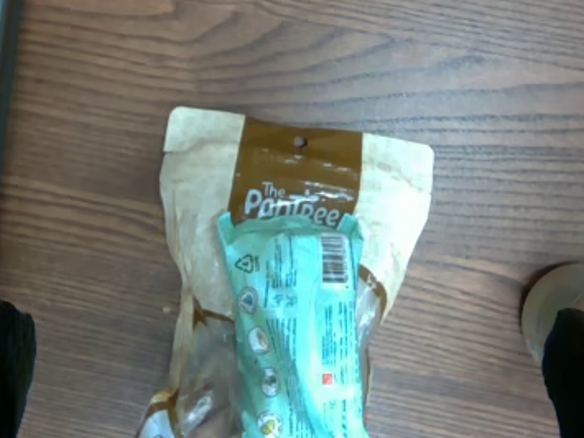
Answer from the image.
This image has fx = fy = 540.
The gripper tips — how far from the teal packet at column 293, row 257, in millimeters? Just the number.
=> 172
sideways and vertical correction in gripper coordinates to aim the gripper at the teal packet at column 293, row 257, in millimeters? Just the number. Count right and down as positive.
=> (6, 95)
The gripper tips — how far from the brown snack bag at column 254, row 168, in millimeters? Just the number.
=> 199
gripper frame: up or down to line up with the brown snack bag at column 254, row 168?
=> down
